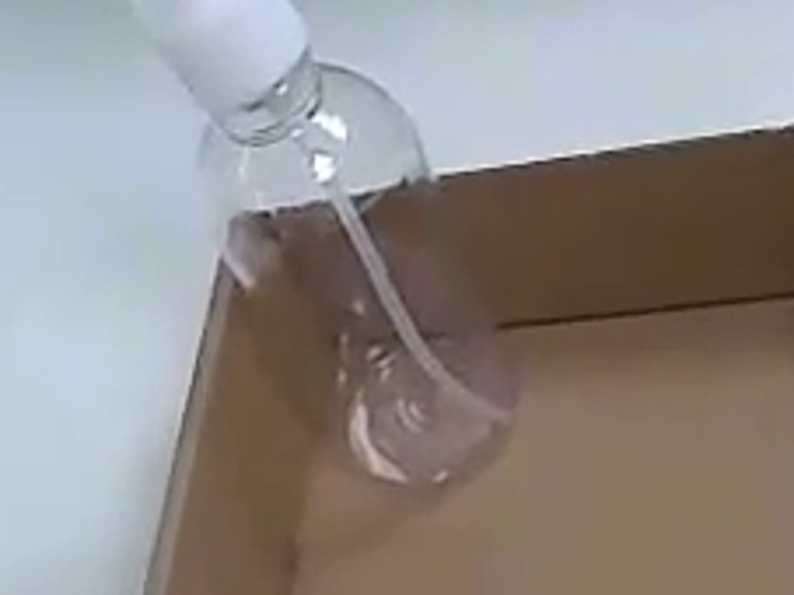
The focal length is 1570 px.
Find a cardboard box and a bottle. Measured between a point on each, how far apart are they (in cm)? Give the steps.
Cardboard box: pixel (757, 537), depth ≈ 32.7 cm
Bottle: pixel (313, 159), depth ≈ 29.1 cm
Offset across the image ≈ 11.4 cm
Depth offset = 32.7 - 29.1 = 3.6 cm
Distance = √(offset across the image² + depth offset²) = √(11.4² + 3.6²) = 12.0 cm
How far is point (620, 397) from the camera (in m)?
0.360
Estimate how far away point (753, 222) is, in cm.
34.3
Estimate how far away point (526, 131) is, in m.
0.429
